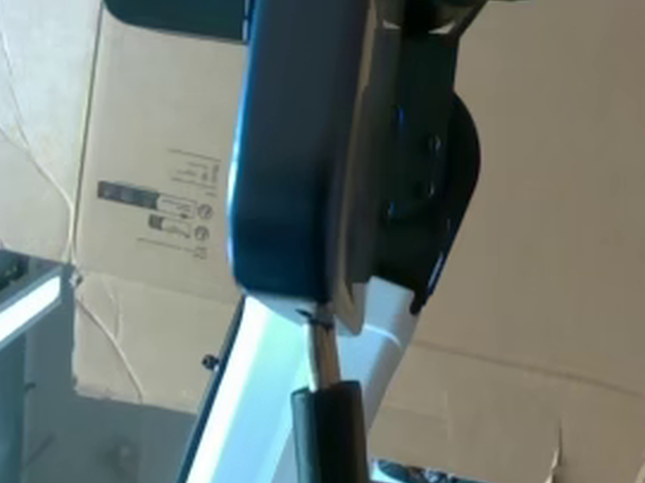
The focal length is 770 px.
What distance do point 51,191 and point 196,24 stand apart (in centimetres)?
67.6

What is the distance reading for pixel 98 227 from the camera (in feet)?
2.887

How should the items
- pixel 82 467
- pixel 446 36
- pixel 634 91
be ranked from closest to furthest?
pixel 446 36, pixel 634 91, pixel 82 467

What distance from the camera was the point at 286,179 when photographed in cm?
6.4

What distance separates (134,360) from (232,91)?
337mm

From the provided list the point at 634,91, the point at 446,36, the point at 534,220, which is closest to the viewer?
the point at 446,36

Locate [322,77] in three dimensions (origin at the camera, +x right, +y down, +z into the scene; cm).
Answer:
(0.0, -1.4, 6.6)

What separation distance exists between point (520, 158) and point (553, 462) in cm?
34.7

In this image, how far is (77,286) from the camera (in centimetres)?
90.4

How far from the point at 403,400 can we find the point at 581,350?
20.7cm

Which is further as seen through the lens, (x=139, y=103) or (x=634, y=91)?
(x=139, y=103)

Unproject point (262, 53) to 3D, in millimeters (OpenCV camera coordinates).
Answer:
(-5, -16, 67)

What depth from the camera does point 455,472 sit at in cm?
87.8

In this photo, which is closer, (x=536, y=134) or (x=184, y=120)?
(x=536, y=134)

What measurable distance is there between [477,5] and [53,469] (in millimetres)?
4635

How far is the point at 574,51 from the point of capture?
74.2cm

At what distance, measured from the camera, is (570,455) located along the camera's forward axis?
33.11 inches

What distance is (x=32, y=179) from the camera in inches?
34.69

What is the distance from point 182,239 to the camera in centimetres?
86.1

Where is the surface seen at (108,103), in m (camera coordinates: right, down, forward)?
(-0.226, -0.146, 0.843)

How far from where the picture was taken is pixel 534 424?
84.4 cm
